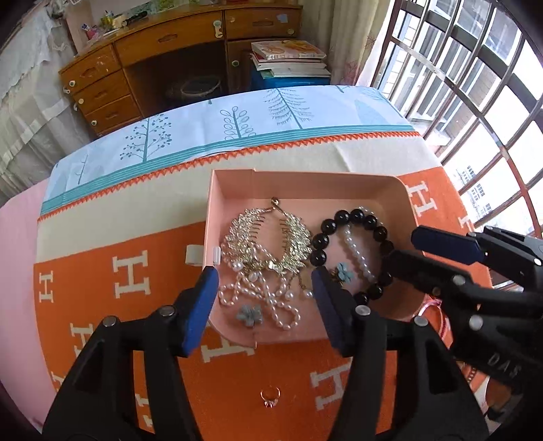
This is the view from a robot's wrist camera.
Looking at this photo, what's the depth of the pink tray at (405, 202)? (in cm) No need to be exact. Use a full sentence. In camera coordinates, the pink tray at (405, 202) has a depth of 16 cm.
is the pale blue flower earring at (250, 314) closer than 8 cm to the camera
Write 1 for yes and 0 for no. 0
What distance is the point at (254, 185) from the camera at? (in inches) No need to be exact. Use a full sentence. The camera is separated from the point at (254, 185) by 7 in.
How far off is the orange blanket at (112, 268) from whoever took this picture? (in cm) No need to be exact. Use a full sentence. From the lens, the orange blanket at (112, 268) is about 17 cm away.
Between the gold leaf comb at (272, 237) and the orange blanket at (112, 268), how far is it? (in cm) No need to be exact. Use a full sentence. The actual distance between the orange blanket at (112, 268) and the gold leaf comb at (272, 237) is close to 17 cm.
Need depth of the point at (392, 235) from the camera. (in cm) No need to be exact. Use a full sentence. The distance between the lens and the point at (392, 235) is 18 cm.
